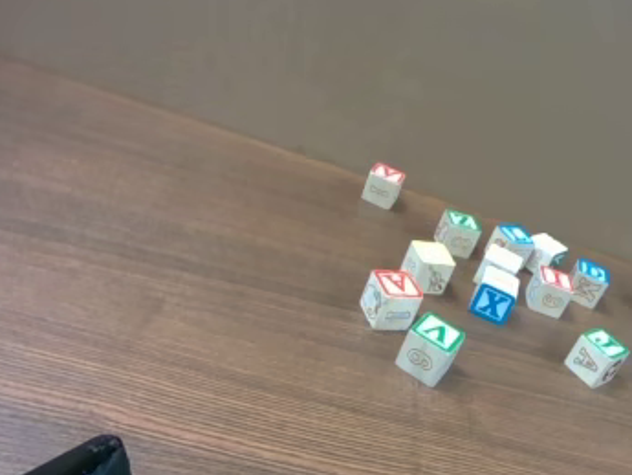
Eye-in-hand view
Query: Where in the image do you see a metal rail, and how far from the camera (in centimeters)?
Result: no metal rail visible
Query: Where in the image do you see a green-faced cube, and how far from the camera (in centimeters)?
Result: (431, 345), 36 cm
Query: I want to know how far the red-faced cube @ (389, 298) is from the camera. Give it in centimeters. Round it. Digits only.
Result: 40
